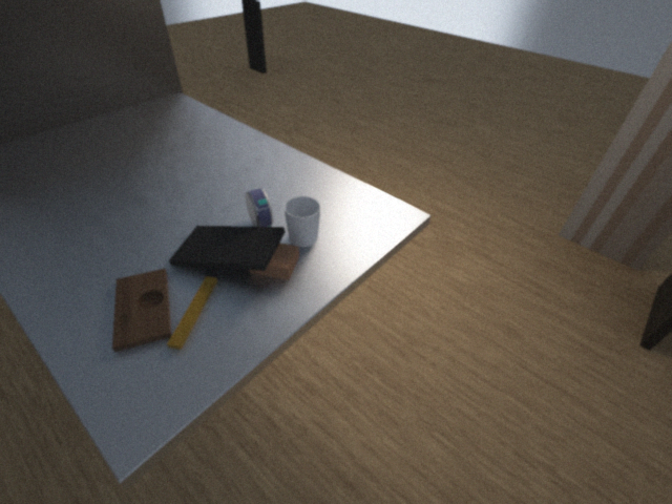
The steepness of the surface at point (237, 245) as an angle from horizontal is 11°.
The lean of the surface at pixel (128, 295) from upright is 90°.
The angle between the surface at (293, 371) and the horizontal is 0°.
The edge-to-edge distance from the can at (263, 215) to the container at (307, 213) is 29mm.
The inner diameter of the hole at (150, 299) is 42mm.
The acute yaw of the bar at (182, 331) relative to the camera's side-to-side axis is 81°.
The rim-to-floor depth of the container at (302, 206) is 78mm.
